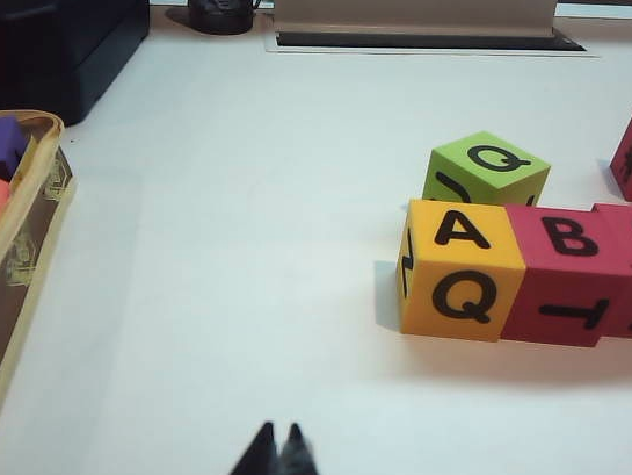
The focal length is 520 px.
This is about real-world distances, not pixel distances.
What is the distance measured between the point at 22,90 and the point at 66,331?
0.21 m

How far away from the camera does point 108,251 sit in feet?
1.01

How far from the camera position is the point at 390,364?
0.26 metres

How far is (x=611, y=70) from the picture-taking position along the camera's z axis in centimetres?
58.4

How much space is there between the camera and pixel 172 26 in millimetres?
617

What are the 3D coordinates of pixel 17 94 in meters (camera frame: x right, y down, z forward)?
(-0.211, -0.101, 0.380)

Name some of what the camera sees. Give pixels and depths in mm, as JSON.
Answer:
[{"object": "lime green cube", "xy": [485, 168], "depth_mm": 305}, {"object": "gold-trimmed box", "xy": [7, 254], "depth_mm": 245}]

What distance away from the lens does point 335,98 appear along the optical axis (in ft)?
1.60

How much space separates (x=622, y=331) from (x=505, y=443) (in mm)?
99

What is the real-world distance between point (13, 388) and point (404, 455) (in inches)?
6.77

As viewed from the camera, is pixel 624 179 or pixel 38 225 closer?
pixel 38 225

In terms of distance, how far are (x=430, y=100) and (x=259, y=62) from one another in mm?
183

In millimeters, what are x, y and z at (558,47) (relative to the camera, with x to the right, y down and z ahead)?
(295, -232, 635)

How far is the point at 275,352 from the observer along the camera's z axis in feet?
0.84

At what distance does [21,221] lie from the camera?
25.6 centimetres

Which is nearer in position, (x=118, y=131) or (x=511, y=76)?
(x=118, y=131)

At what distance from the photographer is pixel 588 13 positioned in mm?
753

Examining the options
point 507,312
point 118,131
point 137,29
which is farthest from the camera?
point 137,29
